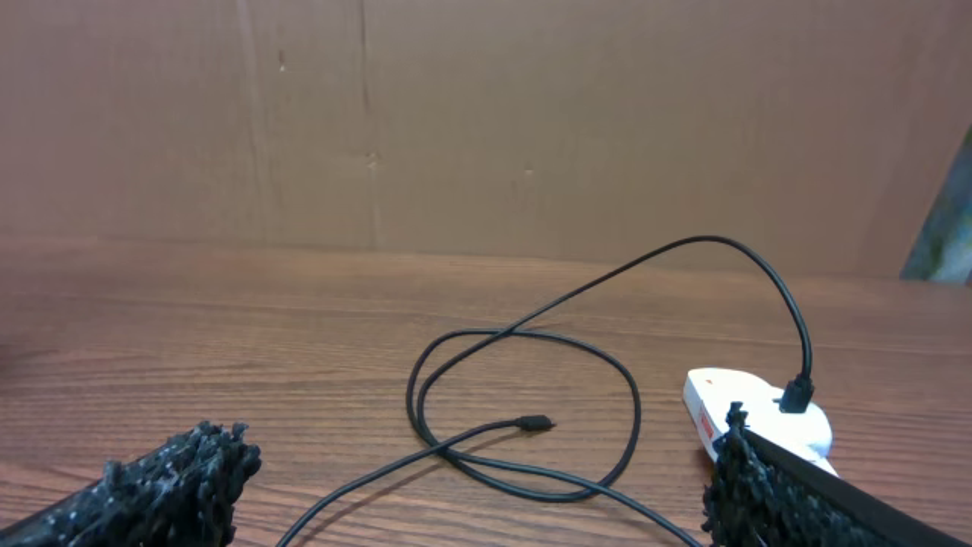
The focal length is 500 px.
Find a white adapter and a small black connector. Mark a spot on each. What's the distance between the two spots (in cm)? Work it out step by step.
White adapter: at (717, 386), depth ≈ 35.5 cm
Small black connector: at (798, 392), depth ≈ 29.0 cm
Difference across the image ≈ 2.0 cm
Depth difference = 35.5 - 29.0 = 6.5 cm
Straight-line distance = sqrt(difference across the image^2 + depth difference^2) = sqrt(2.0^2 + 6.5^2) = 6.8 cm
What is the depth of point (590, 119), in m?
0.566
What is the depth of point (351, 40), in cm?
55.3
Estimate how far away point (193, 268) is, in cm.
58.7
